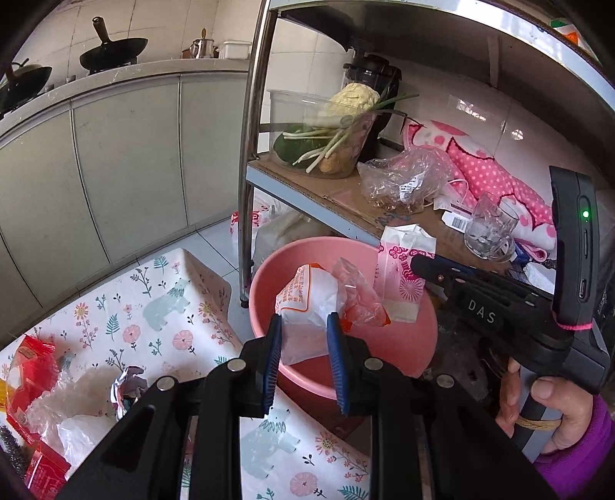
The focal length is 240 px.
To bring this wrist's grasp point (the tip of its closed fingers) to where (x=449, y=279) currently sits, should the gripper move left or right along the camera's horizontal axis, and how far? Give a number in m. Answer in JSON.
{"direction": "right", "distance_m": 0.093}

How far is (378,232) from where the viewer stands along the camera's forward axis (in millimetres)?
339

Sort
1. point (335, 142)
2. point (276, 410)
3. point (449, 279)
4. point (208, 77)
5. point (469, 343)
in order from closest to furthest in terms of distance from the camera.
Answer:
point (449, 279) → point (276, 410) → point (335, 142) → point (469, 343) → point (208, 77)

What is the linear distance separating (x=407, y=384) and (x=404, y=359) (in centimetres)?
20.1

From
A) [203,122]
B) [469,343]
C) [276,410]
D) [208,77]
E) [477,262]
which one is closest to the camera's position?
[276,410]

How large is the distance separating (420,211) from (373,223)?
114 millimetres

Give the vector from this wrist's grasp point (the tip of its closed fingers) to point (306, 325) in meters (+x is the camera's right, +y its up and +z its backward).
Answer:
(0.000, -0.002, -0.002)

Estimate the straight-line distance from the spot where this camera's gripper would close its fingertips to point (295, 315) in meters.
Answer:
0.007

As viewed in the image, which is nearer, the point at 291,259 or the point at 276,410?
the point at 276,410

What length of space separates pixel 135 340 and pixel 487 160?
26.94 inches

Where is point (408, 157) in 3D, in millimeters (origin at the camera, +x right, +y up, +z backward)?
(167, 170, -333)

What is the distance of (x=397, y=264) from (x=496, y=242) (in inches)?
9.24

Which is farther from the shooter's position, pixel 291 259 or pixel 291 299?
pixel 291 259

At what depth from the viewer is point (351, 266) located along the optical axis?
6.42 inches

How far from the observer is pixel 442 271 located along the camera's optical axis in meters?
0.155

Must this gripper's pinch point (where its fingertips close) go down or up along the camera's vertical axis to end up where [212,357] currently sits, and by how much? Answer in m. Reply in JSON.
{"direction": "down", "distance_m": 0.051}

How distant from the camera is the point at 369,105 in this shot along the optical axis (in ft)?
1.210

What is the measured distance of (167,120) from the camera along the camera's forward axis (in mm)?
614

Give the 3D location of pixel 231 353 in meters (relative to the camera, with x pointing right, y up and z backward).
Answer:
(-0.066, -0.081, -0.192)

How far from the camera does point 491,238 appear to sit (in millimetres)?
289

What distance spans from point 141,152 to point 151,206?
0.749ft

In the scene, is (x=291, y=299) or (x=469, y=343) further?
(x=469, y=343)

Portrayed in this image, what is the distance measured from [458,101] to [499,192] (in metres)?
0.270

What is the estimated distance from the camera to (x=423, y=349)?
232 millimetres

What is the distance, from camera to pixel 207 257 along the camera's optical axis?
957mm

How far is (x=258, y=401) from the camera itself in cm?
6.6

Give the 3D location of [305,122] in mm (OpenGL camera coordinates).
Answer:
(-1, 247, -368)
